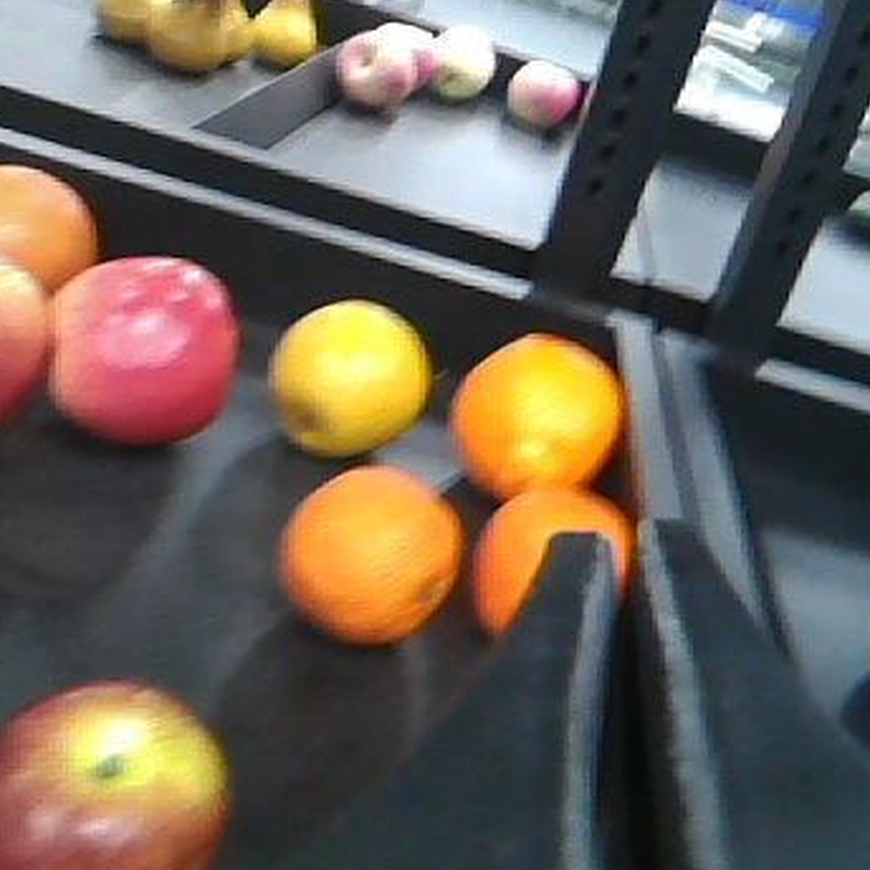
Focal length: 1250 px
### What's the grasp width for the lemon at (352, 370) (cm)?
8.6 cm.

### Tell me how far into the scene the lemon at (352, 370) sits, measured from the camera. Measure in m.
0.664 m.

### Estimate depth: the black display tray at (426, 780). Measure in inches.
3.1 in.

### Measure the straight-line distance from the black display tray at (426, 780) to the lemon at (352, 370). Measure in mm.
601 mm.

